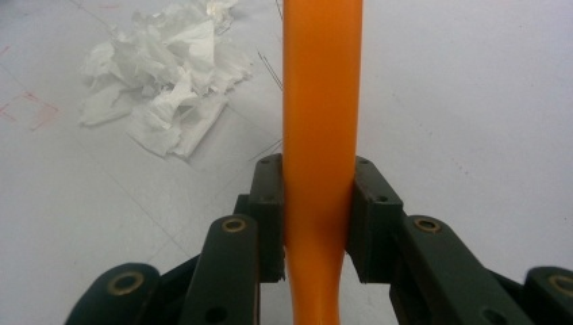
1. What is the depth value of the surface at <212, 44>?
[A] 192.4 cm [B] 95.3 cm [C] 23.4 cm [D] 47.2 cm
[C]
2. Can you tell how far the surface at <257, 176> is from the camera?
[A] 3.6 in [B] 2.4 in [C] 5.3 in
[A]
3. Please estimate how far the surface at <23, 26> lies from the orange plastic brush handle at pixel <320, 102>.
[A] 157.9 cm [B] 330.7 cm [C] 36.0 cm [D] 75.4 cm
[C]
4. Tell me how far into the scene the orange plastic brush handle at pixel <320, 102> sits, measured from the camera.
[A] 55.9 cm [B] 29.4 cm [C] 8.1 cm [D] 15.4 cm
[C]
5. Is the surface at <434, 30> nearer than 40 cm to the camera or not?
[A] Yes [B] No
[A]
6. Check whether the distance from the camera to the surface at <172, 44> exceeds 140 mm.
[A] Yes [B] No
[A]
